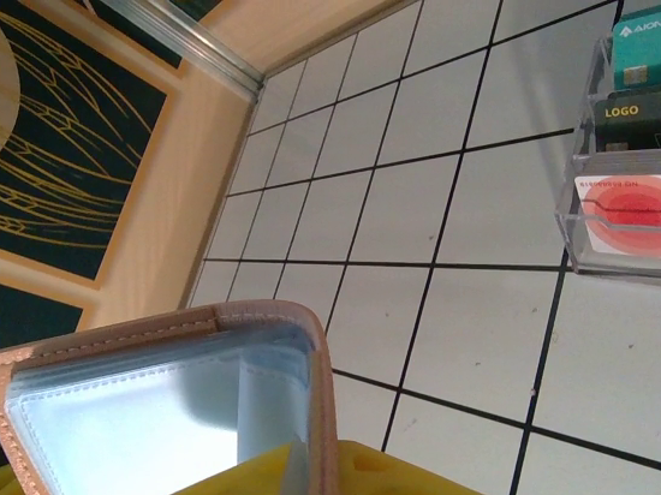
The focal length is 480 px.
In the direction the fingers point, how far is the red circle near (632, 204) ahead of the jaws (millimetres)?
Roughly 163 millimetres.
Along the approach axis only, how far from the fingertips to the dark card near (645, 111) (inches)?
About 7.1 inches.
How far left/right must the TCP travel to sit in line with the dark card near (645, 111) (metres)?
Maybe 0.165 metres to the right.
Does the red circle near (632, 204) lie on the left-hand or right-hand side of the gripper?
The red circle near (632, 204)? right.
